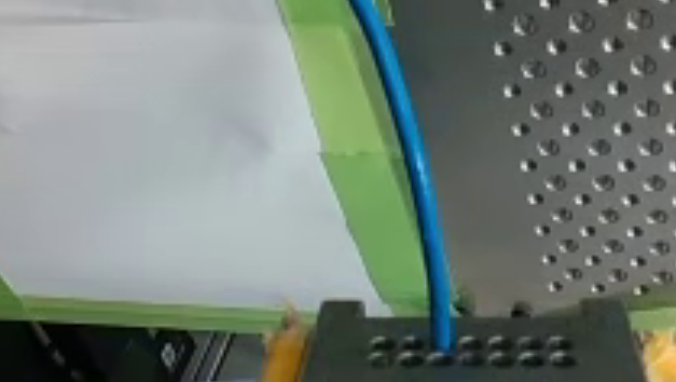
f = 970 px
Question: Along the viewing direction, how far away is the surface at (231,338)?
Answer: Depth: 1.156 m.

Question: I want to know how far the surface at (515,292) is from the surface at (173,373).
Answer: It's about 0.705 m.

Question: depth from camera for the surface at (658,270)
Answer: Approximately 0.419 m.

